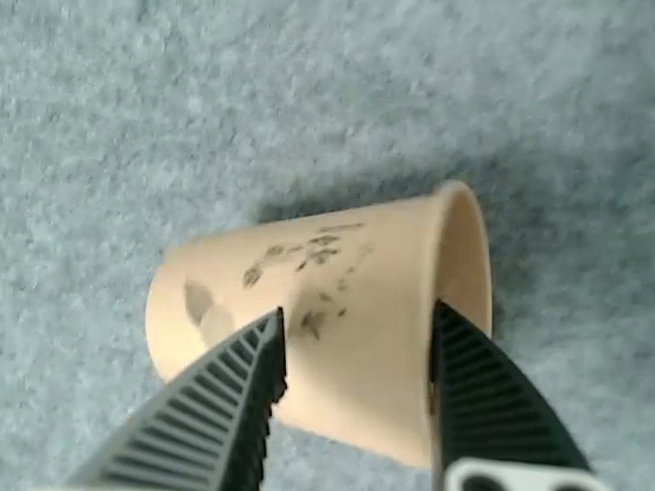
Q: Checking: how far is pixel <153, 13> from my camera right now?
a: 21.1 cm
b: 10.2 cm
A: a
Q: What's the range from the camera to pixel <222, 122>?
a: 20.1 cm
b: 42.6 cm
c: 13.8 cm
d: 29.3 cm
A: a
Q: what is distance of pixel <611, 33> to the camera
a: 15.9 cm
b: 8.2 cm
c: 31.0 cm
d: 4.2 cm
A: a
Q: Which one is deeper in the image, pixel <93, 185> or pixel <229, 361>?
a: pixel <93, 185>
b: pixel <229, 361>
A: a
